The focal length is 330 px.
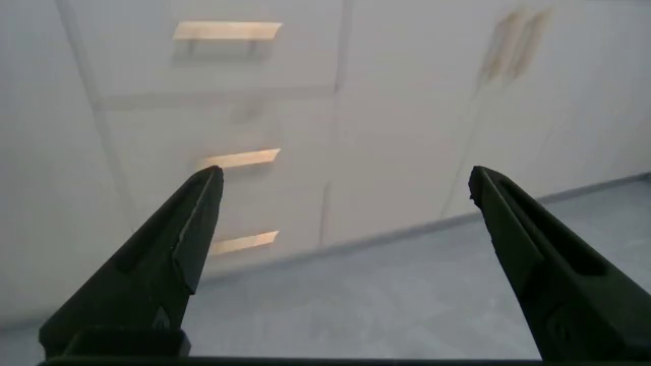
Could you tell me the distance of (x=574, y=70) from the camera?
0.903m

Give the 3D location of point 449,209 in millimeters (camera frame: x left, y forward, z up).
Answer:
(-400, 1077, -88)

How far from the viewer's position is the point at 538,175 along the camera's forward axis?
116.8cm

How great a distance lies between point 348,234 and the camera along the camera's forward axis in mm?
937

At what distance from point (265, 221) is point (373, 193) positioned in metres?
0.291

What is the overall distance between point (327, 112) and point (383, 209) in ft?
1.240

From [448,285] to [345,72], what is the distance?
71.7 centimetres

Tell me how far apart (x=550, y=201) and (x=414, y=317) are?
2.629ft

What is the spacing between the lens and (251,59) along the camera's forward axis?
56.0 centimetres

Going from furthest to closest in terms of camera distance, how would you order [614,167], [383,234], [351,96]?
[614,167] > [383,234] > [351,96]

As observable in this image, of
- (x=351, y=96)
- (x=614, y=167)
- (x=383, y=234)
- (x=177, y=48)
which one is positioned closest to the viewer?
(x=177, y=48)

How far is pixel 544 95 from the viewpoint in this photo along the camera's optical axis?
3.014 ft

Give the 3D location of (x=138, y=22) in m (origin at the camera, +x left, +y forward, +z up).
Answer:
(0.262, 0.469, 0.225)

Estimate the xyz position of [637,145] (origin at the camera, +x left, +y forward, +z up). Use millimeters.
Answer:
(-1246, 1332, 147)

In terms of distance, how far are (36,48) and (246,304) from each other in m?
0.678

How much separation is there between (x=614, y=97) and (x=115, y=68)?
1363mm

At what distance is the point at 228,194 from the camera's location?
696 mm

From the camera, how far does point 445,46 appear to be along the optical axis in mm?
698

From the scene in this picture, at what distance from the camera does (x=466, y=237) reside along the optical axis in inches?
45.58

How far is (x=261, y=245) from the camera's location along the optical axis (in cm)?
82.3

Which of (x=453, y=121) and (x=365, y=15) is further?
(x=453, y=121)

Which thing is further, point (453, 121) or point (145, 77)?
point (453, 121)

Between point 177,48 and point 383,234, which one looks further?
point 383,234
